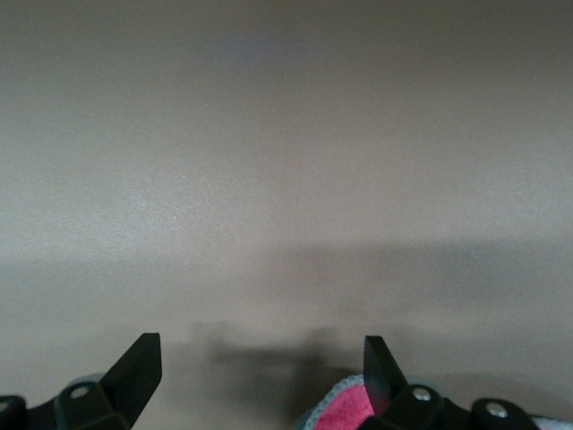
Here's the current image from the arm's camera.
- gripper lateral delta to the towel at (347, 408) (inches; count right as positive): 1.5
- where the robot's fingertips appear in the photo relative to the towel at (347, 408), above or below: above
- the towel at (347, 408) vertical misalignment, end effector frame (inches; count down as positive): 1.1
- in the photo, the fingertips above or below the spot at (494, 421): above
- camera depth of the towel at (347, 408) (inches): 6.2
